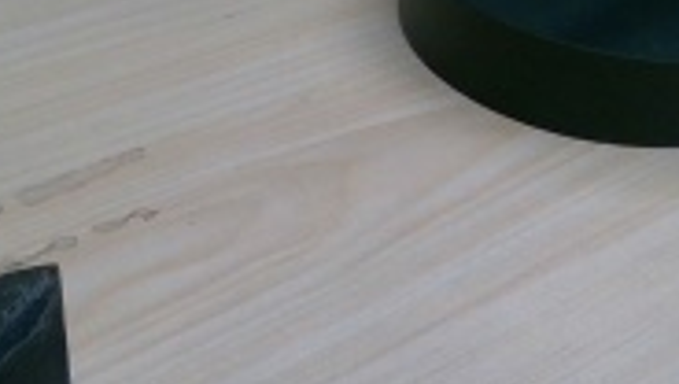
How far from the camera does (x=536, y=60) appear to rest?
24.9cm

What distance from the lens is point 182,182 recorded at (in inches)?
9.59

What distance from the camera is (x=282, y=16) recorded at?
0.308 meters

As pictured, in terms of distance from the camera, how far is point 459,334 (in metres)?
0.204

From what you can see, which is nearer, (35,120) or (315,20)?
(35,120)

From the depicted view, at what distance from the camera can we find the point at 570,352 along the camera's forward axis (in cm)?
19.9

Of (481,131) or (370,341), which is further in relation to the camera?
(481,131)

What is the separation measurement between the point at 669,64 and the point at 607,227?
0.166 feet

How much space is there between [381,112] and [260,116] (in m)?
0.040

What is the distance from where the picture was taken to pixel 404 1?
0.966ft

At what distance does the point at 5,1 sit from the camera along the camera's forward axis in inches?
12.47

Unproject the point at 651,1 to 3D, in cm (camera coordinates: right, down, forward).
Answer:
(11.6, -7.0, 30.8)

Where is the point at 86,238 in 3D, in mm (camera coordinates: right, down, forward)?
(-72, 13, 227)

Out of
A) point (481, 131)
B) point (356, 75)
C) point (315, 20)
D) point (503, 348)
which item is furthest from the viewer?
point (315, 20)

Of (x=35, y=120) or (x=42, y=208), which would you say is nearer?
(x=42, y=208)

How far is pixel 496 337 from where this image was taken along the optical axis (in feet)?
0.666

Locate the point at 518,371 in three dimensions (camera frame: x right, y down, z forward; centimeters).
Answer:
(4.4, 4.4, 19.6)

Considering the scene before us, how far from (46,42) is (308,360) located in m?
0.170

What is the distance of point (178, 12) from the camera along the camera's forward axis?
0.309 metres

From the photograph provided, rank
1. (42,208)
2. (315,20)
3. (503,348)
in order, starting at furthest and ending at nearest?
(315,20)
(42,208)
(503,348)

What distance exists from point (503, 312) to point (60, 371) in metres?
0.143

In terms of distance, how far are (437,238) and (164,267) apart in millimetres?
77

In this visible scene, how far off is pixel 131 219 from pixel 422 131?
96mm
